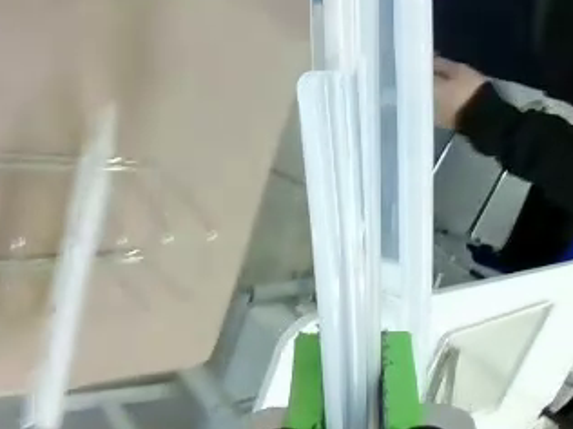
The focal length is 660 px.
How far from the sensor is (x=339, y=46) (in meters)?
0.115

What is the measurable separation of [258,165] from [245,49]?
117 mm

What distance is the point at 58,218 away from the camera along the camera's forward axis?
50.4cm

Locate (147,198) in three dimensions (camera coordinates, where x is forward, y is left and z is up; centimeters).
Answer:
(55.2, 11.8, 1.3)

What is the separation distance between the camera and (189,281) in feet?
2.054

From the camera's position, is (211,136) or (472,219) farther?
(472,219)

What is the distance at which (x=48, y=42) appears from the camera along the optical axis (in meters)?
0.433

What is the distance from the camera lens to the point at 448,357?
1.066 meters

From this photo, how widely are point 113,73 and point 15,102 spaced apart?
0.258ft

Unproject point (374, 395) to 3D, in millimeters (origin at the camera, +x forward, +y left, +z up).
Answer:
(124, -17, -36)

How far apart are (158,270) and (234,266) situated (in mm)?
90

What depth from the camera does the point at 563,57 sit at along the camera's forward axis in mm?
676

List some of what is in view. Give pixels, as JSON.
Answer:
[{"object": "lid", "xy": [367, 122]}]

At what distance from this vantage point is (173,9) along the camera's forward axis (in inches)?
18.90

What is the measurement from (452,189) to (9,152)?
2160mm

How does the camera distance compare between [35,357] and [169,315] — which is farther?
[169,315]

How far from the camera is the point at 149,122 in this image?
516mm

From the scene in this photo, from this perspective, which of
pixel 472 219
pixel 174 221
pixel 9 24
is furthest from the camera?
pixel 472 219
